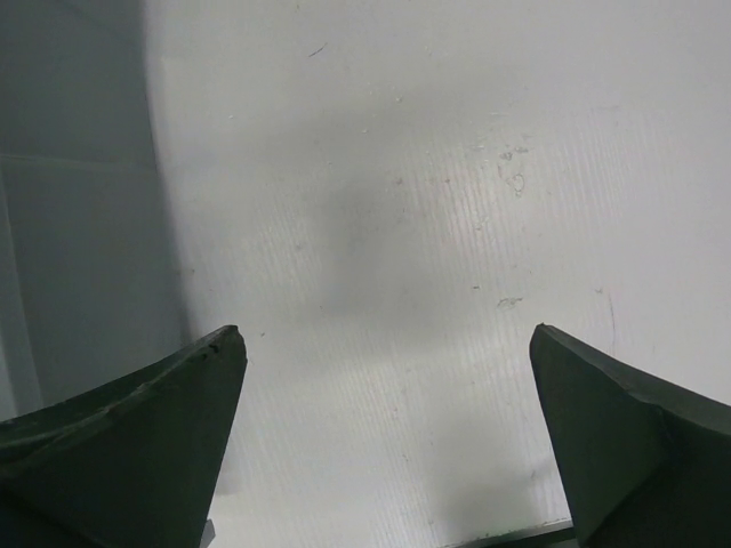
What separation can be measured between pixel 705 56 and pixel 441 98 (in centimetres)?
16.6

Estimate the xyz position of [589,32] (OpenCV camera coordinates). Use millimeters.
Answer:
(137, -147, 293)

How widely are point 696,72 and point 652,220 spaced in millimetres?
94

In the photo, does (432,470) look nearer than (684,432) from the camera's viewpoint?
No

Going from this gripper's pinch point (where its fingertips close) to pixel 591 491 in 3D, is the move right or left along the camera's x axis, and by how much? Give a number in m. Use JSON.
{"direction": "right", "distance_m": 0.043}

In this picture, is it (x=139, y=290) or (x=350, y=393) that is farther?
(x=350, y=393)

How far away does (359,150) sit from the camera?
0.307 meters

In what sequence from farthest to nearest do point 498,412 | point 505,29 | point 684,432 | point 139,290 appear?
point 498,412, point 505,29, point 139,290, point 684,432

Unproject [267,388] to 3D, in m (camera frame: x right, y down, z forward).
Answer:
(-0.065, 0.077, 0.333)

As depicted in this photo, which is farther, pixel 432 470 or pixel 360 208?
pixel 432 470

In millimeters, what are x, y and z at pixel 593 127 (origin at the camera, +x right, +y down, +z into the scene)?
(143, -92, 301)

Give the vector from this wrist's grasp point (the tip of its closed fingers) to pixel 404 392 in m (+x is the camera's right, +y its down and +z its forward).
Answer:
(0.020, 0.061, 0.182)

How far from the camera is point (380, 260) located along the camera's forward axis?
317 mm

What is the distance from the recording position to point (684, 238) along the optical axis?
1.013ft

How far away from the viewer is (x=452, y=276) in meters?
0.318

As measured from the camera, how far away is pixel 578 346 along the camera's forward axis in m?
0.122

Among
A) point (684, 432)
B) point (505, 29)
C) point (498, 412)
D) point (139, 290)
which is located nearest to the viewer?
point (684, 432)

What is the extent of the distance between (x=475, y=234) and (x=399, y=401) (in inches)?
4.83

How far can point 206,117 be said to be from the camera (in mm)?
307

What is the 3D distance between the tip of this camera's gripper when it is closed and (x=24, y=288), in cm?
12.1

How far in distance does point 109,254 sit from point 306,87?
150mm

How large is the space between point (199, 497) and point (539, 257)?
0.841 feet

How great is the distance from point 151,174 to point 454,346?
215mm

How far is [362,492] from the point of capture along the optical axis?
1.129 feet

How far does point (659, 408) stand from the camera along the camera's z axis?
0.270 feet

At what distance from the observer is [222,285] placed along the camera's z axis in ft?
1.059

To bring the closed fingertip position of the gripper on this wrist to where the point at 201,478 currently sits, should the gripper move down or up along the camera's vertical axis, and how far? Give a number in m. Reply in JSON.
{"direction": "down", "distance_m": 0.030}
